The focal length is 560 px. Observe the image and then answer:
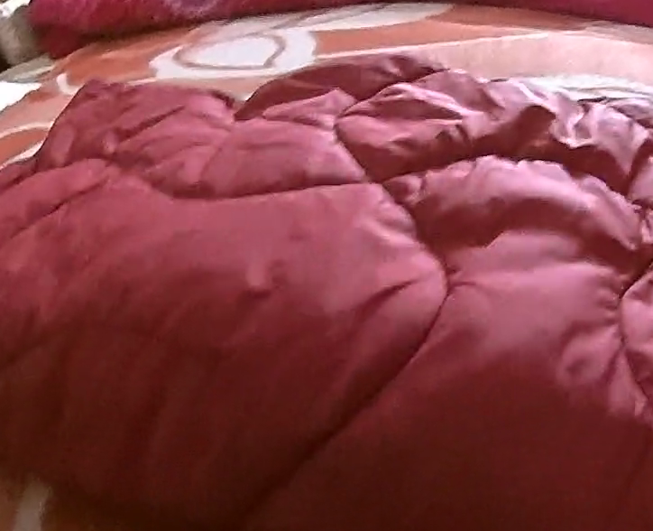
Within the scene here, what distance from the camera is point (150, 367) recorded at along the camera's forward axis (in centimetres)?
16.8

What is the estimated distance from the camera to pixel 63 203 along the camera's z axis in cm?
26.1

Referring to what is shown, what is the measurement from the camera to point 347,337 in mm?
159

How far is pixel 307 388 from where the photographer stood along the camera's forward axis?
153 millimetres

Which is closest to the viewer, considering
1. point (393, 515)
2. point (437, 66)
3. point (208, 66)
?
point (393, 515)

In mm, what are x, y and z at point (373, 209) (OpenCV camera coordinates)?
(18, -22, 209)

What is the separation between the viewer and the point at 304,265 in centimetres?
17.9

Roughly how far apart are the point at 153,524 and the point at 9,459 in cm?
6.9

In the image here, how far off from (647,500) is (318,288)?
4.56 inches

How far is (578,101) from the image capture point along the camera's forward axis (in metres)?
0.30

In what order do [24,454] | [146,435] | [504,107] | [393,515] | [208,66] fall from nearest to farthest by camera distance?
[393,515] → [146,435] → [24,454] → [504,107] → [208,66]

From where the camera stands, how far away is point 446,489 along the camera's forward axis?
13.9 centimetres

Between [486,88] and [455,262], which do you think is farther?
[486,88]

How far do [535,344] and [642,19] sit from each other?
110.0cm

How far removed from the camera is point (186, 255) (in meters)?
0.19

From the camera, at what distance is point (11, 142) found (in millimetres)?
752

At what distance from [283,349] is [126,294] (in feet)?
0.20

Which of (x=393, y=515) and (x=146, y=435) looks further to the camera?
(x=146, y=435)

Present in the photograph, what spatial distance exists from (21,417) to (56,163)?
0.21 meters

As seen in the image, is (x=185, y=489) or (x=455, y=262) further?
(x=455, y=262)

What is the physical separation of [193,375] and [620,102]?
317 millimetres

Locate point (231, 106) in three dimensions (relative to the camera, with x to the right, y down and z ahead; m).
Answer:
(-0.070, -0.123, 0.406)

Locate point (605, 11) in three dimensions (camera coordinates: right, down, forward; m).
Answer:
(0.538, -0.549, 0.938)
